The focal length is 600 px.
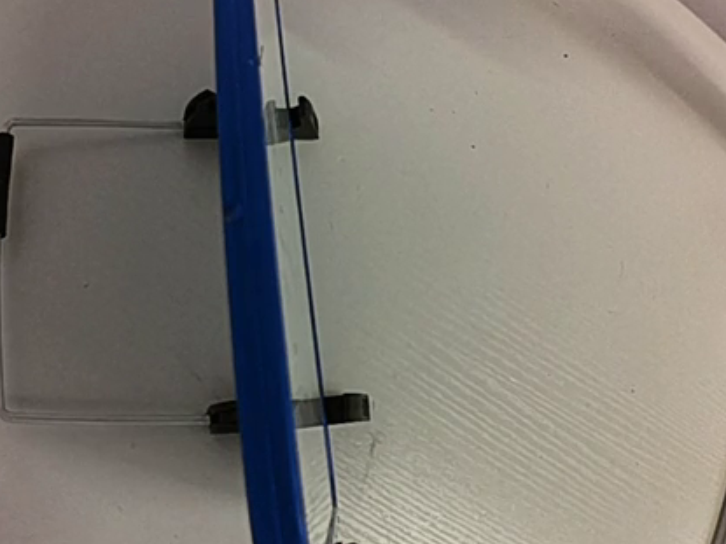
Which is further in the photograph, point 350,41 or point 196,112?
point 350,41

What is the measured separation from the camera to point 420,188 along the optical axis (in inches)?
13.47

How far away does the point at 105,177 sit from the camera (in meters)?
0.28

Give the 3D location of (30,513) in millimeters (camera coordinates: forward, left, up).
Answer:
(220, 145, -108)

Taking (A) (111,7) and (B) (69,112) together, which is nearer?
(B) (69,112)

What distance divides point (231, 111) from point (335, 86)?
0.978 feet

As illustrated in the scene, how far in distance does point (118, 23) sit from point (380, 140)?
0.18 meters

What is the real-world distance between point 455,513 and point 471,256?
14.2 centimetres

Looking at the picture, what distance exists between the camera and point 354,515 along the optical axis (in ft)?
0.88

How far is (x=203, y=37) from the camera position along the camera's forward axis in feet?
1.09

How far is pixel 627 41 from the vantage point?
47.2 centimetres

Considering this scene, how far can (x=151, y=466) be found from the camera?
0.25m

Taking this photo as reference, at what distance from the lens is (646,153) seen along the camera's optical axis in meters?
0.42

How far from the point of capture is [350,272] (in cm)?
31.0

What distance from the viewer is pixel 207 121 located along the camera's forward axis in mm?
306

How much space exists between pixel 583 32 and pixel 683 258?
0.20 meters

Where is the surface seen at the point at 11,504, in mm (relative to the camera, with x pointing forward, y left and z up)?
(218, 154, -105)

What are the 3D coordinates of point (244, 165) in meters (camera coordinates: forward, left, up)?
(0.065, 0.013, 0.012)

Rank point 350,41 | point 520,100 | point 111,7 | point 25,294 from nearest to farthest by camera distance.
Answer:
point 25,294, point 111,7, point 350,41, point 520,100

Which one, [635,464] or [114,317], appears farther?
[635,464]

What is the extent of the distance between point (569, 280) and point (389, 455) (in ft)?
0.52

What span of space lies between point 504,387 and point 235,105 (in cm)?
27.7

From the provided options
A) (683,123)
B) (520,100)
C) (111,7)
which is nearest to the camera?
(111,7)
